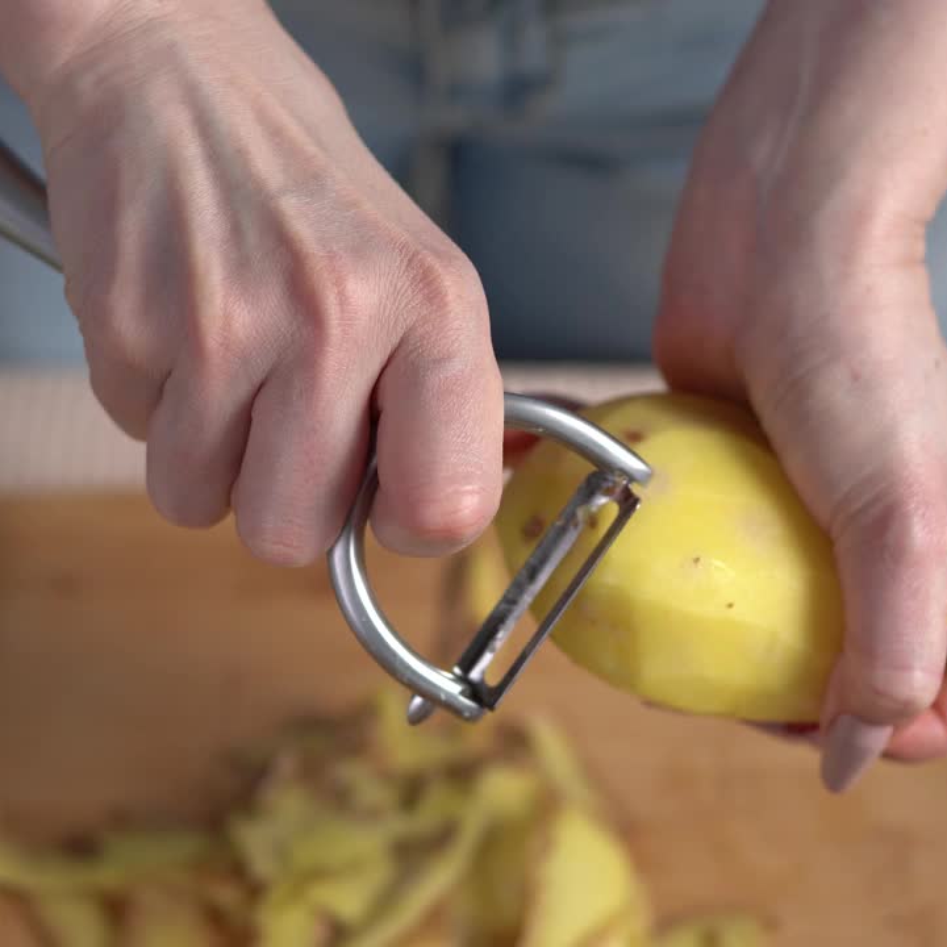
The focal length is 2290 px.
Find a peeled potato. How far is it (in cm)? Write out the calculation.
Position in the image: (689, 564)
Opposite edges: (525, 461), (834, 659)
Size in the image = √((834 − 525)² + (659 − 461)²) = 367 px
True size ≈ 7.9 cm
Depth = focal length × true size / size in the image = 2290 × 7.9 / 367 = 49.3 cm
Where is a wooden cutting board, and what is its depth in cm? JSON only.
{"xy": [263, 647], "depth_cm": 63.1}
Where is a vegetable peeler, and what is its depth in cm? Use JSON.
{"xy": [461, 687], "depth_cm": 44.4}
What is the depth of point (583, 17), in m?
0.613
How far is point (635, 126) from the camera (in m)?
0.635
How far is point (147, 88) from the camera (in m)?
0.449
